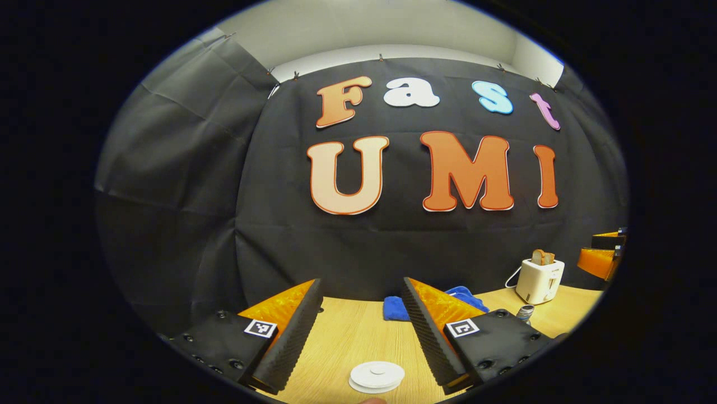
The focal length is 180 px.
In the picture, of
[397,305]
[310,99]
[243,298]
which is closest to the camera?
[397,305]

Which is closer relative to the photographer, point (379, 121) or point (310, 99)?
point (379, 121)

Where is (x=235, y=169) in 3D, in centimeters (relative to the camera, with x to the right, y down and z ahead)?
(-54.2, -16.9, 63.0)

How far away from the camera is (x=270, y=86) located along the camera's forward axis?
0.78 meters

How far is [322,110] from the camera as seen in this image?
2.333 feet

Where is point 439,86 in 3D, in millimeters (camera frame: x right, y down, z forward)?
(371, -624, 606)

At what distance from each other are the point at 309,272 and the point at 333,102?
2.780 feet

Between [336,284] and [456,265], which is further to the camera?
[336,284]

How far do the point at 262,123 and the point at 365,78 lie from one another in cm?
57.6

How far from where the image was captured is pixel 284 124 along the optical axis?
72.4 cm

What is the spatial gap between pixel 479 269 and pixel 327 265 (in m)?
0.58

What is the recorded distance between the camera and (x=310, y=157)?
68.9 cm

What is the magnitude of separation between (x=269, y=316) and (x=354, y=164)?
2.048ft

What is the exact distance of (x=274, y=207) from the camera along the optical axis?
0.67 meters

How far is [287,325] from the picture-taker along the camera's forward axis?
70 mm

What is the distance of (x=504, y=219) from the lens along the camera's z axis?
0.49 metres

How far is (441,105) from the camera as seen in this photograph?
59.5 cm

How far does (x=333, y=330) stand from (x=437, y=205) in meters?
0.56

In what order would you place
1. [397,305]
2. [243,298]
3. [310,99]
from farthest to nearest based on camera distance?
[310,99] > [243,298] > [397,305]

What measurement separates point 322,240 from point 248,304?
1.772 ft

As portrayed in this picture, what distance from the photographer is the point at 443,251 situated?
1.833 feet

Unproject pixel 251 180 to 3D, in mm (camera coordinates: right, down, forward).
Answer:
(-473, -114, 674)

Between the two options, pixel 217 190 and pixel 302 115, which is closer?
pixel 217 190
